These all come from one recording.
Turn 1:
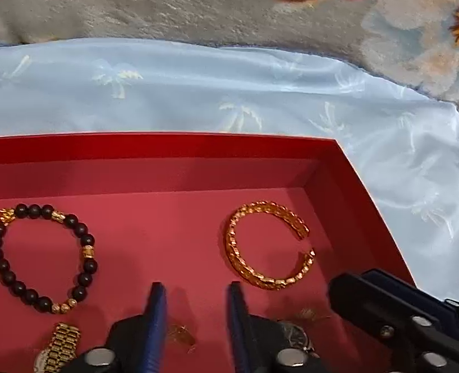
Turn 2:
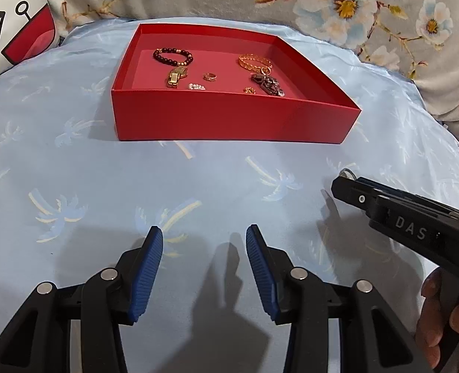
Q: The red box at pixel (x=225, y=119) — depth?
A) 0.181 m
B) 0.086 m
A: A) 0.181 m
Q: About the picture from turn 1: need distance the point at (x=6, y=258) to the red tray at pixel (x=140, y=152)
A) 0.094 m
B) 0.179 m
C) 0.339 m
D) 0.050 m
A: A) 0.094 m
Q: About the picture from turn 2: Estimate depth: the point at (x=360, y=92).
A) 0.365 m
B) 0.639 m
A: A) 0.365 m
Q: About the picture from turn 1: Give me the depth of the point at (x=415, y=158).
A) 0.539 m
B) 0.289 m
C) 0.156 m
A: B) 0.289 m
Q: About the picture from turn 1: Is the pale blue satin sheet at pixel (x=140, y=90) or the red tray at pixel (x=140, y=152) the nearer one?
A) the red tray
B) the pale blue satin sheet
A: A) the red tray
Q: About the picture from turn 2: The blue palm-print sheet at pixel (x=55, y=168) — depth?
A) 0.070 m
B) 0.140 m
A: B) 0.140 m
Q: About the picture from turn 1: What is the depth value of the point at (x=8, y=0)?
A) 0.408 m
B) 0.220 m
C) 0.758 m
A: B) 0.220 m
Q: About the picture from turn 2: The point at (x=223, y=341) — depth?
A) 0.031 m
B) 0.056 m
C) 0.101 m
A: C) 0.101 m
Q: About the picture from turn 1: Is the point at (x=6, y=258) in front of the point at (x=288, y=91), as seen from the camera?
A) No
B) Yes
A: B) Yes
